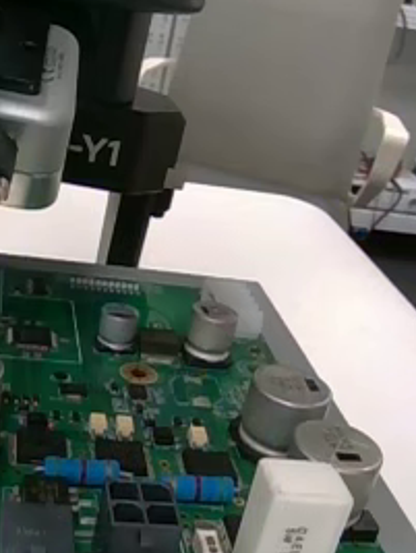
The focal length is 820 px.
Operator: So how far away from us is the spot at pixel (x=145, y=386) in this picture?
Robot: The camera is 7.7 inches from the spot at pixel (x=145, y=386).
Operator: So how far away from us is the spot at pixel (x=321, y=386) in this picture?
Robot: The camera is 7.3 inches from the spot at pixel (x=321, y=386).
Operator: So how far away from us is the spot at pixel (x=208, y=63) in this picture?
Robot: The camera is 71.2 inches from the spot at pixel (x=208, y=63).
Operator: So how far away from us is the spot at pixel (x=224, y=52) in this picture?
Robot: The camera is 71.3 inches from the spot at pixel (x=224, y=52).
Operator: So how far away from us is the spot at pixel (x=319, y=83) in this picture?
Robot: The camera is 72.9 inches from the spot at pixel (x=319, y=83).
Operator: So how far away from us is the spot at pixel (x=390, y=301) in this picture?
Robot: The camera is 27.9 inches from the spot at pixel (x=390, y=301).
